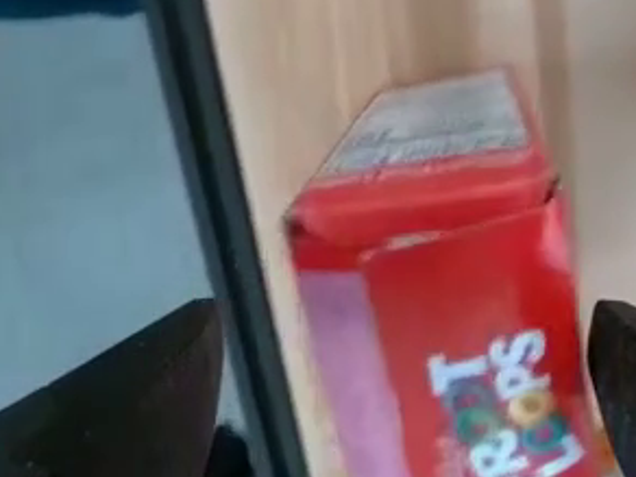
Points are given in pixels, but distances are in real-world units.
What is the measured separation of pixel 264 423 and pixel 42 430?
0.669ft

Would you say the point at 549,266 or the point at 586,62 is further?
the point at 586,62

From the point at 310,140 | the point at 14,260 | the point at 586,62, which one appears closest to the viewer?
the point at 586,62

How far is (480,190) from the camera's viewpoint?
3.52 inches

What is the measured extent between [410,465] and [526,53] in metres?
0.138

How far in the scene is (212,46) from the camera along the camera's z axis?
221 millimetres

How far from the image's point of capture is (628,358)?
92 mm

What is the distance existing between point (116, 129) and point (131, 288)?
26.3 cm

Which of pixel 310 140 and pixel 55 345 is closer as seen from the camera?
pixel 310 140

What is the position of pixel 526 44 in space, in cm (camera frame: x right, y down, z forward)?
(6.0, -5.6, 19.9)

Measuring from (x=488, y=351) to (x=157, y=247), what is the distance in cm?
106.4

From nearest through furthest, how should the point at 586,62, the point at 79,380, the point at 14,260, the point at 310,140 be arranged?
the point at 79,380 → the point at 586,62 → the point at 310,140 → the point at 14,260

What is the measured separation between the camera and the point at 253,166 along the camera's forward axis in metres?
0.233

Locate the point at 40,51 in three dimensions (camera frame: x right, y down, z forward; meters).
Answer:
(-0.410, -0.277, 1.046)

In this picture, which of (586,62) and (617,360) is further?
(586,62)

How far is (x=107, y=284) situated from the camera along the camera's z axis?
116.9 cm

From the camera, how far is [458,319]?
0.094m

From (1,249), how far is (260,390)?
3.475ft

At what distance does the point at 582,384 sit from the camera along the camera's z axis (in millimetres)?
97

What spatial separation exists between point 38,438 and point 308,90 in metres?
0.168

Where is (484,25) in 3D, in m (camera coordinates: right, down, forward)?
(0.048, -0.061, 0.200)

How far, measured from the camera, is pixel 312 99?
0.219 metres

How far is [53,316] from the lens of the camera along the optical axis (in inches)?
47.93
